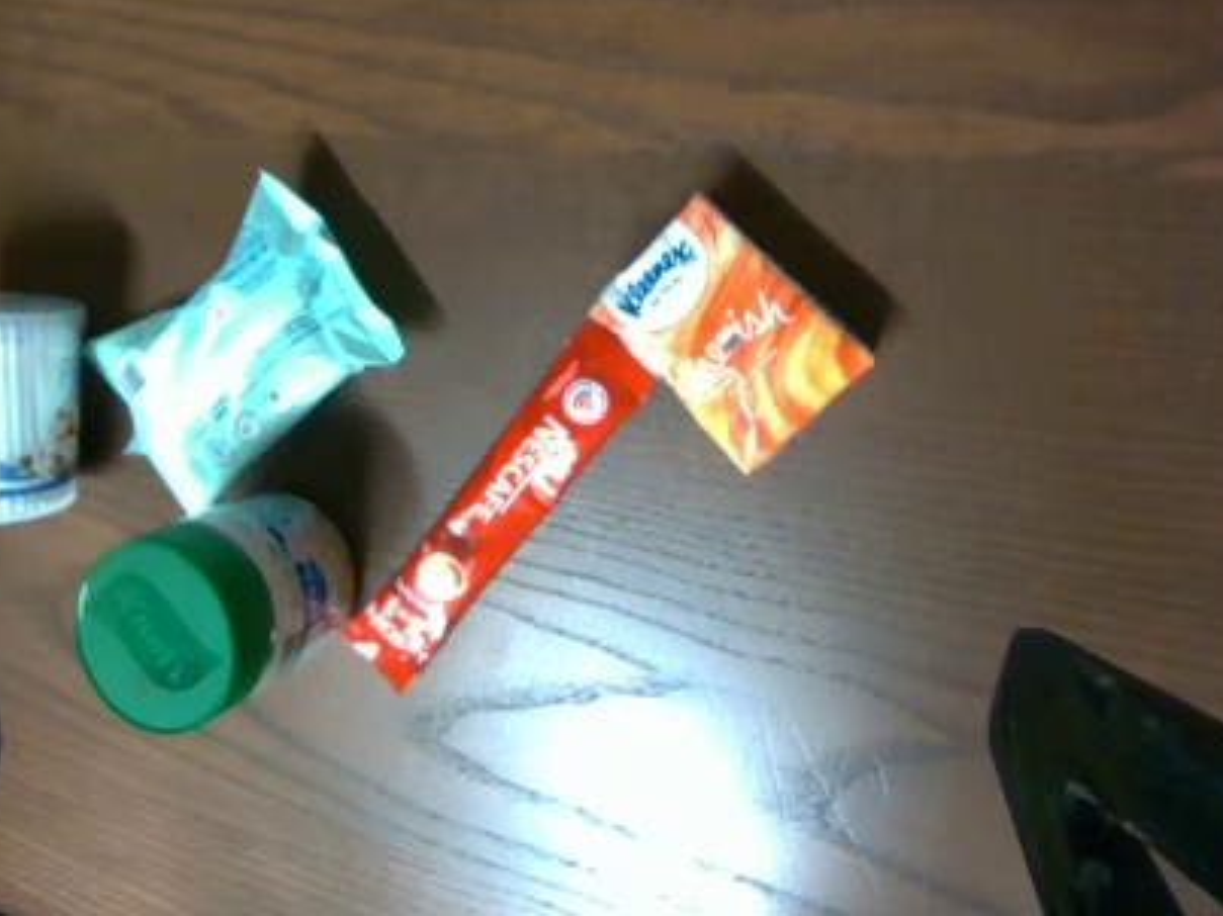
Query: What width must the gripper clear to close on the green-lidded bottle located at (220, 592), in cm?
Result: 6.0 centimetres
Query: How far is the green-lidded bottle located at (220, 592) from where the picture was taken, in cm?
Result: 31.1 centimetres
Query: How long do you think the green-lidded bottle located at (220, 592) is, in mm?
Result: 95 millimetres
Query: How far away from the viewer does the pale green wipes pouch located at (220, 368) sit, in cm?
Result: 36.5 centimetres
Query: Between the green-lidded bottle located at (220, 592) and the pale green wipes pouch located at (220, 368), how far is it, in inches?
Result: 3.5 inches
